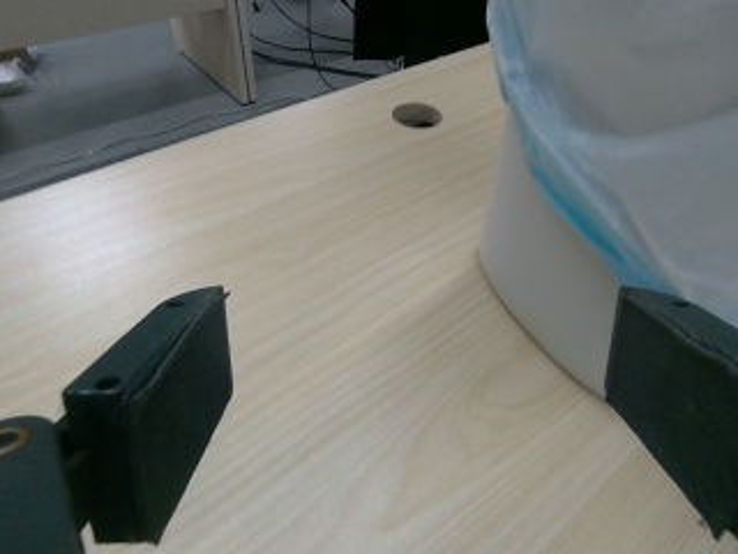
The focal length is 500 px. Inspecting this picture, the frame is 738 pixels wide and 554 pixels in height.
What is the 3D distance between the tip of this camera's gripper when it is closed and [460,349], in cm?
19.8

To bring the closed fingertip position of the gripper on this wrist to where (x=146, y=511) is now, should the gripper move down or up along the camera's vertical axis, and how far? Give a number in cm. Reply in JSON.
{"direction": "down", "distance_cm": 2.4}

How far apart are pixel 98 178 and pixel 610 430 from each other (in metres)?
0.404

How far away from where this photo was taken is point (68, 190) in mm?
388

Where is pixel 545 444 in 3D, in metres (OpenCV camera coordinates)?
(0.094, 0.089, 0.265)

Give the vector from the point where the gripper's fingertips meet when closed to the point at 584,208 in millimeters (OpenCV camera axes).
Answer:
(83, -37, 104)

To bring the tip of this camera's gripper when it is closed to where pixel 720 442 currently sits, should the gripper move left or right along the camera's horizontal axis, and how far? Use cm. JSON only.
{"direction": "right", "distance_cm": 3.8}

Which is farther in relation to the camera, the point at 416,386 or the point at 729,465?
the point at 416,386

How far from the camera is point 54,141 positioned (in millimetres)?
1499

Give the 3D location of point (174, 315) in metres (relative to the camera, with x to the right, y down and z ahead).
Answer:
(-0.032, 0.006, 0.083)

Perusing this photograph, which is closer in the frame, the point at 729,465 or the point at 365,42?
the point at 729,465

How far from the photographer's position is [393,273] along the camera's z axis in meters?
0.344

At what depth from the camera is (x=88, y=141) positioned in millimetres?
1506

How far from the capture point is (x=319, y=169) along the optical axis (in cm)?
42.0

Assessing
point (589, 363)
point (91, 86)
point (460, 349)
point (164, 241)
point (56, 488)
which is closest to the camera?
point (56, 488)

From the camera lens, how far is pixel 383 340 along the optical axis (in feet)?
1.003

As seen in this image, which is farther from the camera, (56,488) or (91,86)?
(91,86)

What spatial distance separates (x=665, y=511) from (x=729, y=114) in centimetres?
18.8

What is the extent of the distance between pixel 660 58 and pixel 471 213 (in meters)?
0.215

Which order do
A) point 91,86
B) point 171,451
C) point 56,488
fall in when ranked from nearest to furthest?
point 56,488
point 171,451
point 91,86

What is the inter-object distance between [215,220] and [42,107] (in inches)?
64.79

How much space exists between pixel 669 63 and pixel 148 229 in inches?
12.88

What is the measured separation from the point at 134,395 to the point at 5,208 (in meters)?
0.393

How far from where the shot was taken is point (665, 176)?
193mm

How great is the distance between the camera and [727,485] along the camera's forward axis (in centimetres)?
6.8

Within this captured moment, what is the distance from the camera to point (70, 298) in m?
0.316

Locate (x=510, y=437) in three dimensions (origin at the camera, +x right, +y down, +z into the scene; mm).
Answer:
(76, 86, 266)
